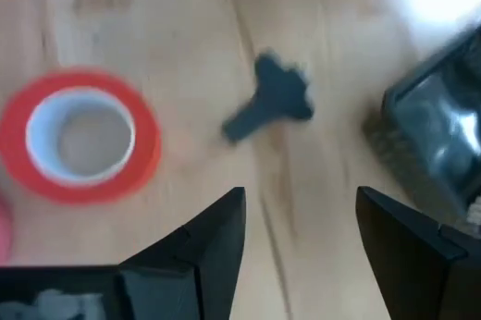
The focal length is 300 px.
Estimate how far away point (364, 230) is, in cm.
10.8
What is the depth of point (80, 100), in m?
0.141
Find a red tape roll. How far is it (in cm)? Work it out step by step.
Location: (131, 175)
Edge pixels: (71, 70), (86, 202)
Span in pixels = sqrt((86 - 71)^2 + (202 - 70)^2) = 133 px
Physical span: about 5.9 cm
Distance from the camera = focal length * physical span / span in pixels = 300 * 5.9 / 133 = 13.3 cm
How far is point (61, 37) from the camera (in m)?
0.156
